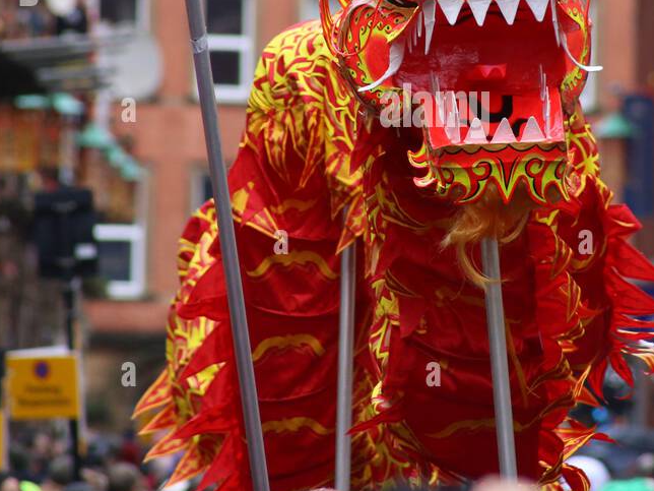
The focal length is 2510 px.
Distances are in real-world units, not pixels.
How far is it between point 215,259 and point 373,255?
3.81 ft

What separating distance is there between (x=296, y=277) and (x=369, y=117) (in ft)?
3.62

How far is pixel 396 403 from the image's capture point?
6.32 m

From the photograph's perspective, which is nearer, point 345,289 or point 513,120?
point 513,120

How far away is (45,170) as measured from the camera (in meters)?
31.5

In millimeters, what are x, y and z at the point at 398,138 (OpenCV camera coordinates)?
(174, -260, 6122)

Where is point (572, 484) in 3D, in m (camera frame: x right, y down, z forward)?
(0.67, 0.65, 6.87)

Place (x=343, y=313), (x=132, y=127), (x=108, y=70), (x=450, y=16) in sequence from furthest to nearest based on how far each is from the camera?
1. (x=132, y=127)
2. (x=108, y=70)
3. (x=343, y=313)
4. (x=450, y=16)

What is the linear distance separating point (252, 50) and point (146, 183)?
4.44m

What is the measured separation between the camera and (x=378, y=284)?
6.30m

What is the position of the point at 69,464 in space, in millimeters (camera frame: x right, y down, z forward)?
(-1545, 1310, 15228)

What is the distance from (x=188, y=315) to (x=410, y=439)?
3.48ft

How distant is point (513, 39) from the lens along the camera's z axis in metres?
5.74

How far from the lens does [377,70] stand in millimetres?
5951

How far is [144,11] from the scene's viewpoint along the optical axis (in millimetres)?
47630

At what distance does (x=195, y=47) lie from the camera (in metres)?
4.95

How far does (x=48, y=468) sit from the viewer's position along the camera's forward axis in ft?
58.6

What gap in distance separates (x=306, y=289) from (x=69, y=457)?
30.4 ft

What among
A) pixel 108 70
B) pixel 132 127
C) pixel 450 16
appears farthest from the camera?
pixel 132 127

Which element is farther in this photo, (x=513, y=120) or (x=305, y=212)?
(x=305, y=212)

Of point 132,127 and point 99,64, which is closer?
point 99,64

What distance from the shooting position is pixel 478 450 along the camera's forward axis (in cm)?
638

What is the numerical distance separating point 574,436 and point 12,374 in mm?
8649
